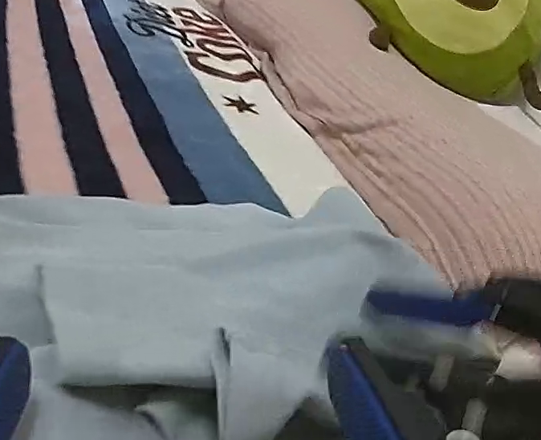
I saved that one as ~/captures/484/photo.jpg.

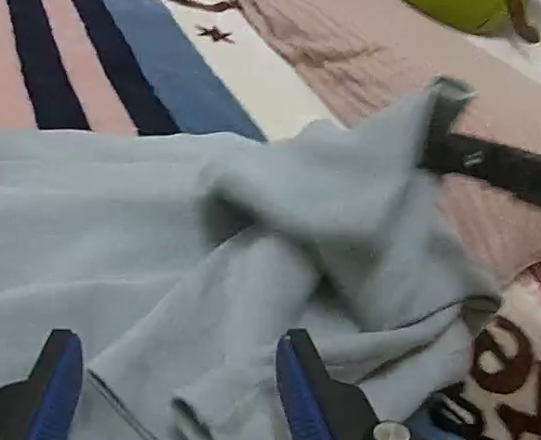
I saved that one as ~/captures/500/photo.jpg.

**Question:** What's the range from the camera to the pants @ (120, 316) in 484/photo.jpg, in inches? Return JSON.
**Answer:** {"answer_in": 7}

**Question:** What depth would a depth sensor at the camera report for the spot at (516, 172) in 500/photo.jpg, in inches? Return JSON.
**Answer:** {"answer_in": 6}

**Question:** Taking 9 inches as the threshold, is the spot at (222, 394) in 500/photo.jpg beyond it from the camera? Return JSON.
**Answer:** {"answer": false}

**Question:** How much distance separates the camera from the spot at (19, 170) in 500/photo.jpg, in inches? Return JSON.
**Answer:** {"answer_in": 7}

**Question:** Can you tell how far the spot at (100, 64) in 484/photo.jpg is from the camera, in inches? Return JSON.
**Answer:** {"answer_in": 17}

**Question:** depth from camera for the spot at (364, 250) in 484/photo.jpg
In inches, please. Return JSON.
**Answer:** {"answer_in": 11}

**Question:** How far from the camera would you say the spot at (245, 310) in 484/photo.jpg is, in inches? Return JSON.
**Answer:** {"answer_in": 8}

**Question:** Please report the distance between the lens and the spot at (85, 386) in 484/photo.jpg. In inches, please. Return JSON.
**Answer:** {"answer_in": 5}

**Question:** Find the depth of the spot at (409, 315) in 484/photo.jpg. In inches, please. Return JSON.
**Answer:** {"answer_in": 9}

